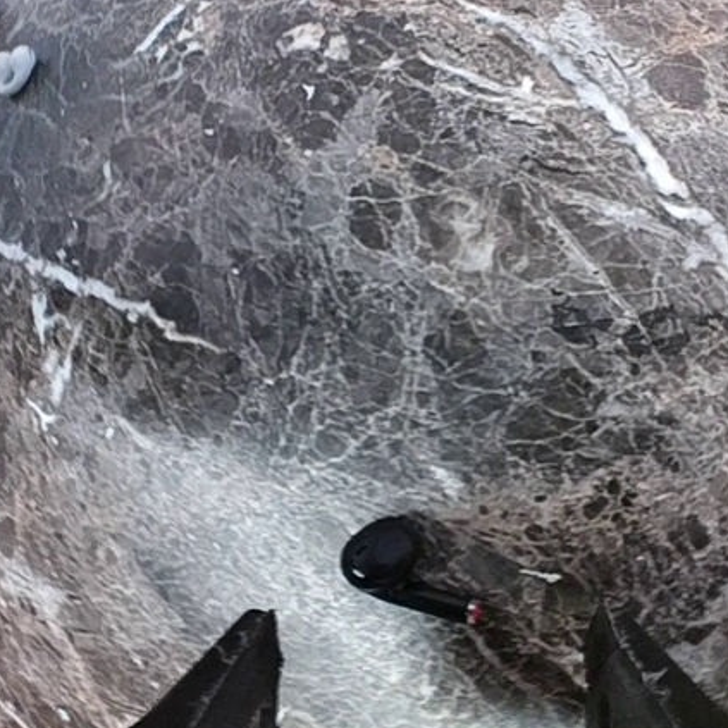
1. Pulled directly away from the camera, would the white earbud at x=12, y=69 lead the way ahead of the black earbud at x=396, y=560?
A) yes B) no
A
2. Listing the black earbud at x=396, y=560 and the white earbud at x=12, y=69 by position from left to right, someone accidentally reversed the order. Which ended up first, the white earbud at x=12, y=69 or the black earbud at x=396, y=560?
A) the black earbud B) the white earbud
A
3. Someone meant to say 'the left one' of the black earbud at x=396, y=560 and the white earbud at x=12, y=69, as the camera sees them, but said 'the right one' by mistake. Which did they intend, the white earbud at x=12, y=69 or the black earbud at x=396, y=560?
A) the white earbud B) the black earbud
A
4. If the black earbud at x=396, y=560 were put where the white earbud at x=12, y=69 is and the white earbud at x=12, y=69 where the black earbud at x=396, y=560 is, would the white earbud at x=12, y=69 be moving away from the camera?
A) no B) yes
A
